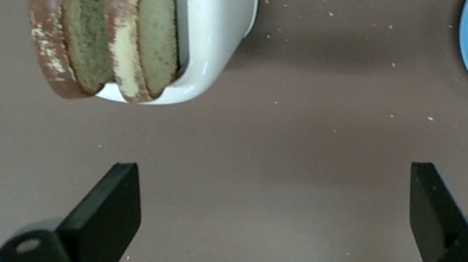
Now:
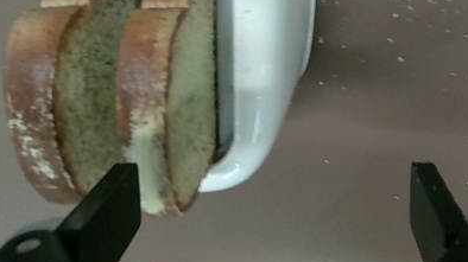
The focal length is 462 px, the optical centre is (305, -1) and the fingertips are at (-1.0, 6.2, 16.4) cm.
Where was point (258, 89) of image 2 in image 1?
[207, 22]
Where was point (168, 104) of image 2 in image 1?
[139, 15]
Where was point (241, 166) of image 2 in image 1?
[196, 83]
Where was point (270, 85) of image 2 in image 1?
[217, 20]
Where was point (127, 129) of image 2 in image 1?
[112, 31]
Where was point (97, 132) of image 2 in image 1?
[90, 47]
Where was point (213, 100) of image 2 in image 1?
[173, 31]
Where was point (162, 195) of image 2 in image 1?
[136, 79]
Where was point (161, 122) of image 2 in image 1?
[135, 26]
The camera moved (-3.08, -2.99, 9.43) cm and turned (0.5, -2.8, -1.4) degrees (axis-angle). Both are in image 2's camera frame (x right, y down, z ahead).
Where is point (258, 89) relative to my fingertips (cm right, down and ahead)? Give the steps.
Match in image 1: (207, 22)
Lens distortion: small
Corrected for the turn = (207, 22) rotated by (-0.5, 2.8, 1.4) degrees = (230, 24)
Parallax in y = 24 - 89 = -65 px
Pixels from centre = 24 - (-1) = 25 px
Depth = (focal length * move down - pixels from centre * move ahead) / parallax = (462 * (-2.99) - 25 * 9.43) / (-65) = (-1381.38 - 235.75) / (-65) = -1617.13 / (-65) = 24.9 cm
Right of the camera = (x - centre x) * depth / focal length = (258 - 305) * 24.9 / 462 = -2.5 cm
Down from the camera = (y - centre y) * depth / focal length = (89 - (-1)) * 24.9 / 462 = 4.9 cm
From the fingertips = (right, down, depth) - fingertips = (-2.5, 4.9, 24.9) - (-1.0, 6.2, 16.4) = (-1.5, -1.3, 8.5) cm
Between the fingers? no
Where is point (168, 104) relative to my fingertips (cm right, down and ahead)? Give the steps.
Match in image 1: (139, 15)
Lens distortion: small
Corrected for the turn = (139, 15) rotated by (-0.5, 2.8, 1.4) degrees = (164, 15)
Parallax in y = 15 - 104 = -89 px
Pixels from centre = 15 - (-1) = 16 px
Depth = (focal length * move down - pixels from centre * move ahead) / parallax = (462 * (-2.99) - 16 * 9.43) / (-89) = (-1381.38 - 150.88) / (-89) = -1532.26 / (-89) = 17.2 cm
Right of the camera = (x - centre x) * depth / focal length = (168 - 305) * 17.2 / 462 = -5.1 cm
Down from the camera = (y - centre y) * depth / focal length = (104 - (-1)) * 17.2 / 462 = 3.9 cm
From the fingertips = (right, down, depth) - fingertips = (-5.1, 3.9, 17.2) - (-1.0, 6.2, 16.4) = (-4.1, -2.3, 0.8) cm
Between the fingers? no
